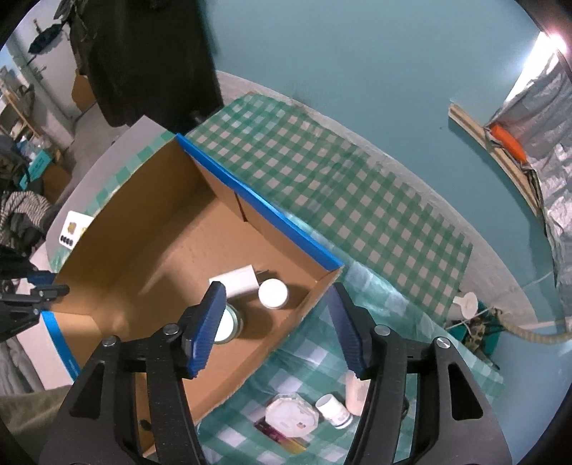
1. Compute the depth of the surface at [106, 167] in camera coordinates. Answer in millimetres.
approximately 345 mm
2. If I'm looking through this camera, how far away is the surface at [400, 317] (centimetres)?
approximately 24.7 cm
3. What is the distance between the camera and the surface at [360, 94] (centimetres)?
approximately 55.6 cm
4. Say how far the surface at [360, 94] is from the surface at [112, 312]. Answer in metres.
approximately 0.812 m
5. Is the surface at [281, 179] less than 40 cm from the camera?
no
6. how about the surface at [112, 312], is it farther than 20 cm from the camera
yes
